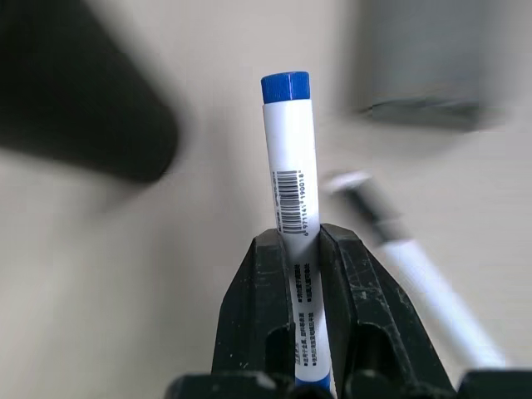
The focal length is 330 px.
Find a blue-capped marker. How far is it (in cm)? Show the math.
Location: (288, 122)
Endpoints: (279, 233), (319, 229)
Span in pixels = sqrt((319 - 279)^2 + (233 - 229)^2) = 40 px
True span: about 1.1 cm
Depth = focal length * true span / span in pixels = 330 * 1.1 / 40 = 9.1 cm
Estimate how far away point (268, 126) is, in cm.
8.8
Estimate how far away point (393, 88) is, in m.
0.15
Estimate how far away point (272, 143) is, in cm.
8.9
